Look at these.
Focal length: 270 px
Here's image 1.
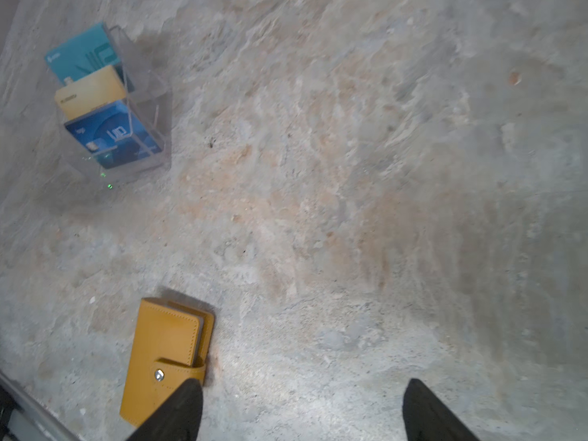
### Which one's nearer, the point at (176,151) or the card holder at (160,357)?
card holder at (160,357)

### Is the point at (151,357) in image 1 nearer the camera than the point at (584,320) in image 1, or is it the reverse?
point at (584,320) in image 1

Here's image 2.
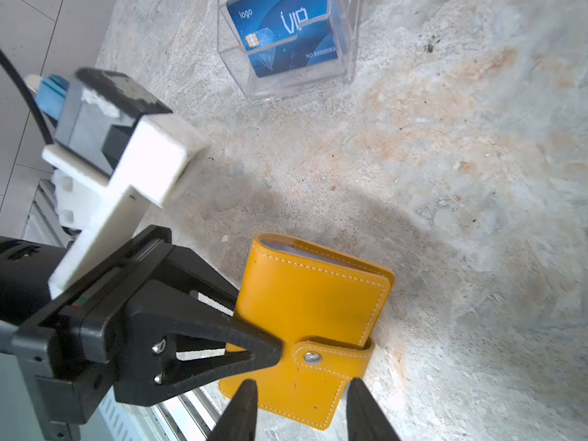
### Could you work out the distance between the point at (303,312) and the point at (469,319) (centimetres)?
10.0

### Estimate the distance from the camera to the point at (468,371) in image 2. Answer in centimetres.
15.0

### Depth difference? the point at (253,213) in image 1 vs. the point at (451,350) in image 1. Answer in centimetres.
7.8

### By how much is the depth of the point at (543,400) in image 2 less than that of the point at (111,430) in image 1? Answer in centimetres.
13.3

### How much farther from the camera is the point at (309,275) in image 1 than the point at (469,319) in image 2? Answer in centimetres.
7.0

